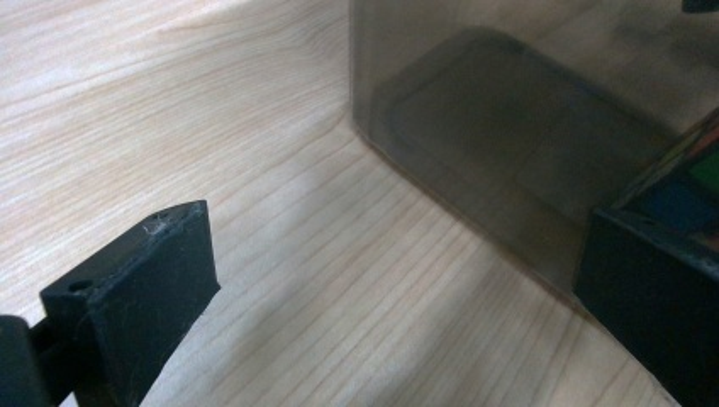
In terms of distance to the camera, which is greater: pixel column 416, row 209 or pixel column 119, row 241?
pixel column 416, row 209
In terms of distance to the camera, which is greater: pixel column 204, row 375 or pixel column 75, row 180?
pixel column 75, row 180
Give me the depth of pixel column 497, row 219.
13.5 cm from the camera.
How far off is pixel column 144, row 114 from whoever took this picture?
About 15.1 cm from the camera.
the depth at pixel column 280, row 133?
About 15.4 cm.
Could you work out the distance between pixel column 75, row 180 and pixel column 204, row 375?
It's about 8.6 cm.
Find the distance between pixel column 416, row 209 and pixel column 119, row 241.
approx 10.0 cm
